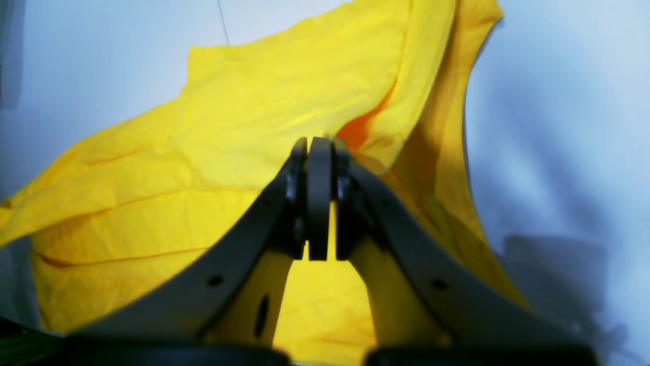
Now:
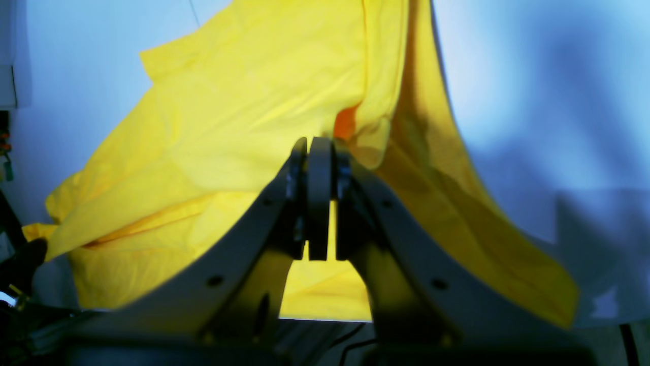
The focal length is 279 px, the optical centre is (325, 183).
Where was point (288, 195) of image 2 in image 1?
on the gripper
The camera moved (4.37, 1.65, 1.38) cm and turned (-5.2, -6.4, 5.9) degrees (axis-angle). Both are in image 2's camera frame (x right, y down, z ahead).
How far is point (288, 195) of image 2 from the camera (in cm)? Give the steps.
In image 1: it moves with the camera, so can't triangulate
Depth by eye ~ 8.7 cm
